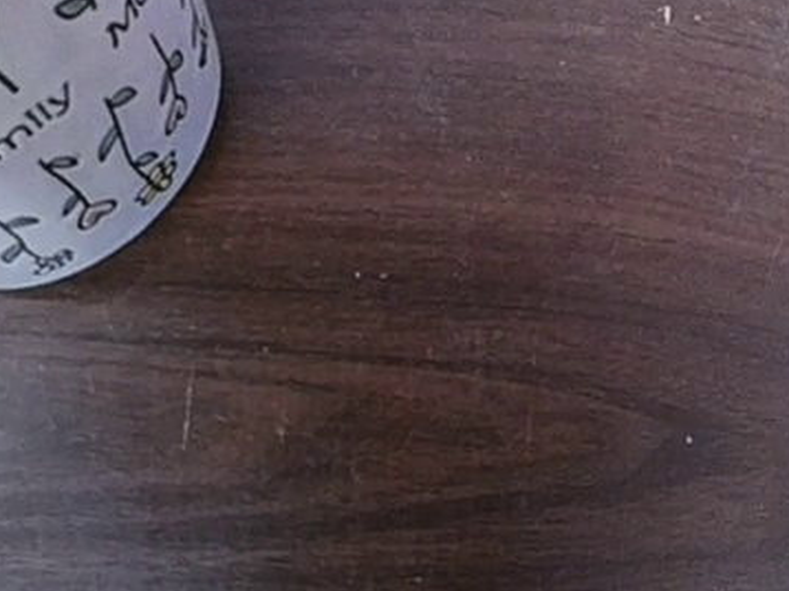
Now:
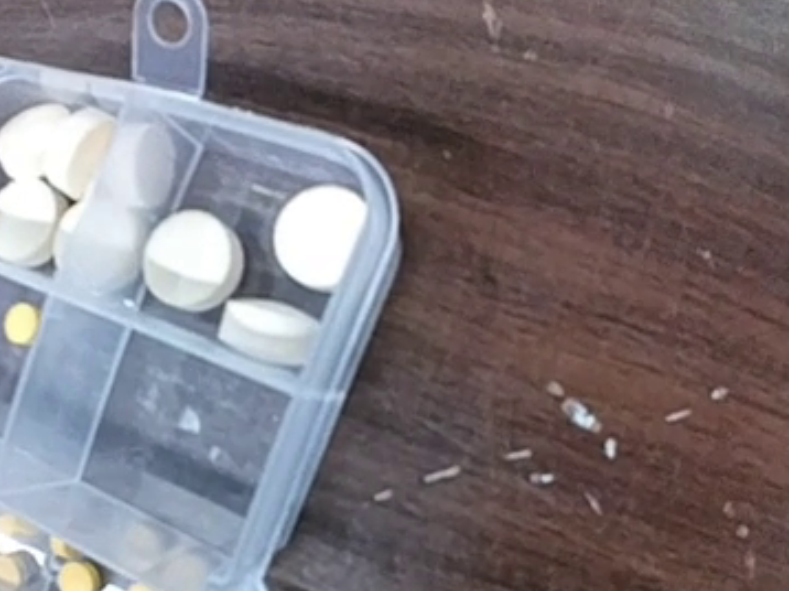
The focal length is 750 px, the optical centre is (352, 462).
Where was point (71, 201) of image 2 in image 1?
out of view
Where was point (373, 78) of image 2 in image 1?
out of view
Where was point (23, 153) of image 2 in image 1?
out of view
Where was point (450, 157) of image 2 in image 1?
out of view
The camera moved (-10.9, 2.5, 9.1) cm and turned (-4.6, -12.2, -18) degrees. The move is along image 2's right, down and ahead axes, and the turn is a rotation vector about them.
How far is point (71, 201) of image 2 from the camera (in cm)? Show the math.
Match in image 1: out of view, so can't triangulate
Depth by eye: about 9.3 cm
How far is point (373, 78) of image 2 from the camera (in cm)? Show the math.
Match in image 1: out of view, so can't triangulate
Depth by eye: about 8.8 cm
